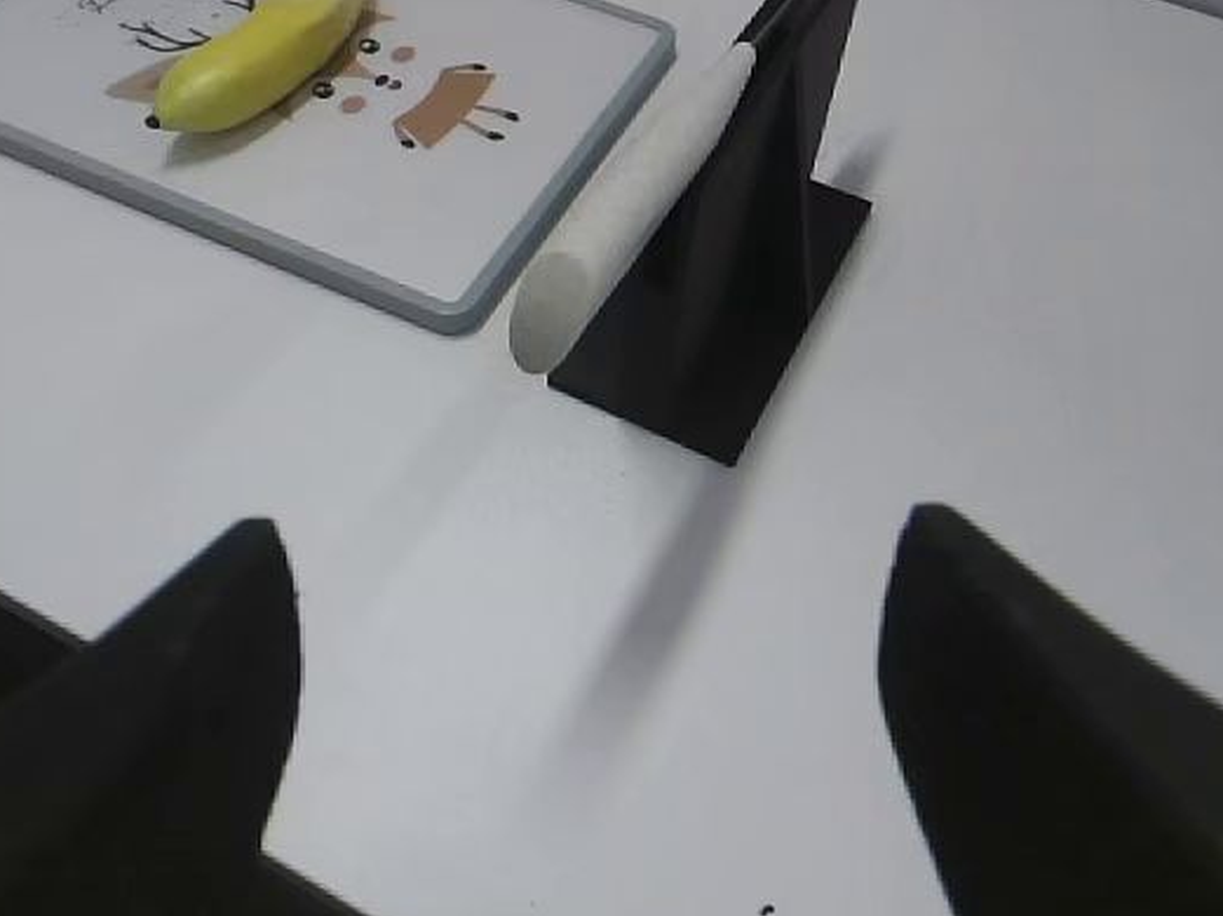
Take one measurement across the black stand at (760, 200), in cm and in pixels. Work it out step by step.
True size ≈ 16.9 cm
Endpoints: (641, 423), (847, 40)
Size in the image = sqrt((847 - 641)^2 + (423 - 40)^2) = 435 px
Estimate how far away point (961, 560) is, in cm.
10.2
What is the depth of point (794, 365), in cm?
44.5
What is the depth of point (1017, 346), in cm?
45.7
